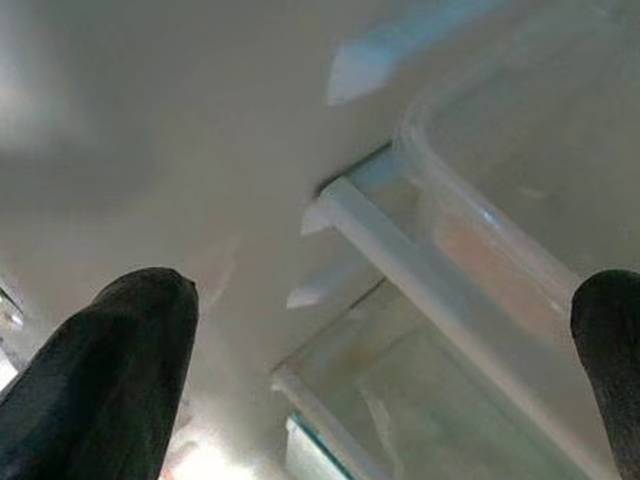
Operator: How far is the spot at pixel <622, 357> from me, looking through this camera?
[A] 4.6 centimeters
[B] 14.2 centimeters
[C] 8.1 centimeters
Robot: C
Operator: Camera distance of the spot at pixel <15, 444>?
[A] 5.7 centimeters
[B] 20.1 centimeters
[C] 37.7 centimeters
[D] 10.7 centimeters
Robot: A
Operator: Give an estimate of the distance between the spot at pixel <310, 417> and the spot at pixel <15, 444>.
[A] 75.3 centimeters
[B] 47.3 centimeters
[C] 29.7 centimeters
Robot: C
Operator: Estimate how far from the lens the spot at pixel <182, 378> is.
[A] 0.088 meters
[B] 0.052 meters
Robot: A
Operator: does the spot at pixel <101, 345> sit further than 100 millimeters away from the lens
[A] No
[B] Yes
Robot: A
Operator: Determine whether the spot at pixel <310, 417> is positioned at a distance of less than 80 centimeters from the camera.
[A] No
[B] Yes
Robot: B
